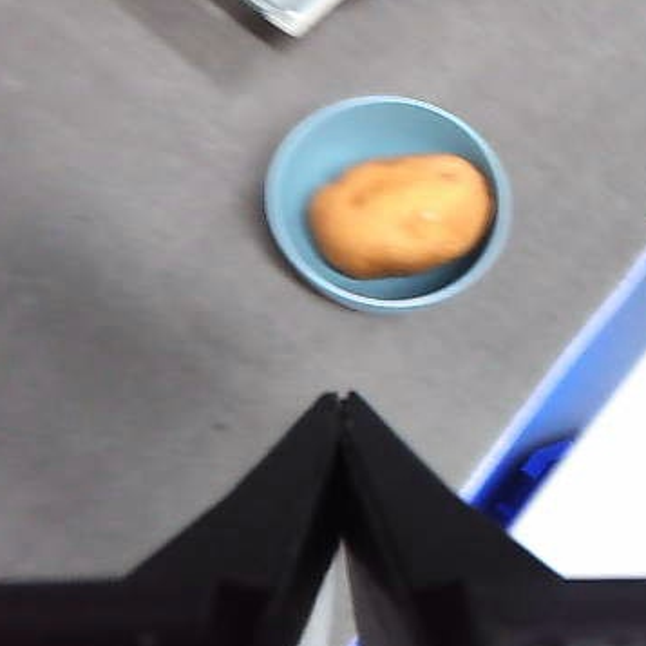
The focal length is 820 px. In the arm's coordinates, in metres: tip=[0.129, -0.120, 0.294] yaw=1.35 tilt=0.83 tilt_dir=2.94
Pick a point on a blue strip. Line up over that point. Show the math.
Blue strip: pixel (625, 337)
Spot straight below the gripper: (355, 604)
Offset right in the image ≈ 0.146 m
Offset up in the image ≈ 0.131 m
Image right, in the arm's axes = (cos(yaw), sin(yaw)) = (cos(1.35), sin(1.35)) = (0.219, 0.976)
Image up, in the arm's axes = (-sin(yaw), cos(yaw)) = (-0.976, 0.219)
Move = offset right × image right + offset up × image up = 0.146 × (0.219, 0.976) + 0.131 × (-0.976, 0.219) = (-0.096, 0.171) m
Goal = tip + move = (0.129, -0.120) + (-0.096, 0.171) = (0.033, 0.051) m
Distance to move = √((-0.096)² + 0.171²) = 0.196 m
Lined up before moving (within 0.02 m)? 0.196 ≥ 0.02, so no
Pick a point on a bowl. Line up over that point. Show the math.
Bowl: pixel (353, 131)
Spot straight below the gripper: (355, 604)
Offset right in the image ≈ 0.003 m
Offset up in the image ≈ 0.234 m
Image right, in the arm's axes = (cos(yaw), sin(yaw)) = (cos(1.35), sin(1.35)) = (0.219, 0.976)
Image up, in the arm's axes = (-sin(yaw), cos(yaw)) = (-0.976, 0.219)
Move = offset right × image right + offset up × image up = 0.003 × (0.219, 0.976) + 0.234 × (-0.976, 0.219) = (-0.228, 0.054) m
Goal = tip + move = (0.129, -0.120) + (-0.228, 0.054) = (-0.099, -0.066) m
Distance to move = √((-0.228)² + 0.054²) = 0.234 m
Lined up before moving (within 0.02 m)? 0.234 ≥ 0.02, so no
